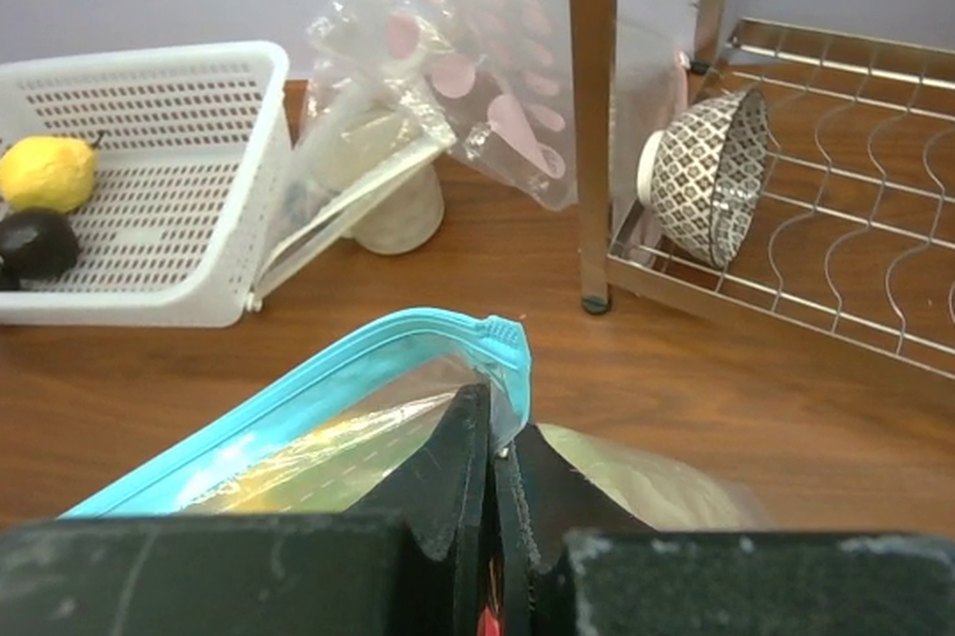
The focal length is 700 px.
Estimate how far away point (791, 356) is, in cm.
47.9
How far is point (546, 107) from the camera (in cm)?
45.2
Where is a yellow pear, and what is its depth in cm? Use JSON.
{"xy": [45, 172], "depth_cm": 62.7}
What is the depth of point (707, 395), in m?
0.476
